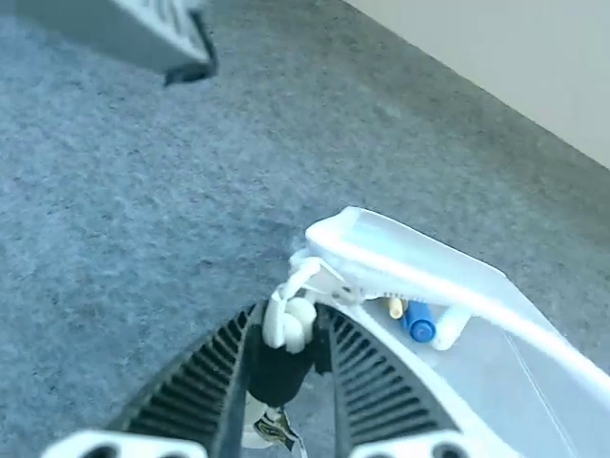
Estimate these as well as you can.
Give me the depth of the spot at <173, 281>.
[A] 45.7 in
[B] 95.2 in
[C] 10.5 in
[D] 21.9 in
C
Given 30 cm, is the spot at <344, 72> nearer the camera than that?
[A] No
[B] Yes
A
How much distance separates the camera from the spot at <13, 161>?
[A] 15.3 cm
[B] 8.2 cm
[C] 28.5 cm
C
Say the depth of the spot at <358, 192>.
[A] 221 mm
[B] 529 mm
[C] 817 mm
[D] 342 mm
D
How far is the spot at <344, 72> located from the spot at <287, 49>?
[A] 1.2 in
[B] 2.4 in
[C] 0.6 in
B
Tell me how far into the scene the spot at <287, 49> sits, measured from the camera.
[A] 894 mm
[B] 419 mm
B
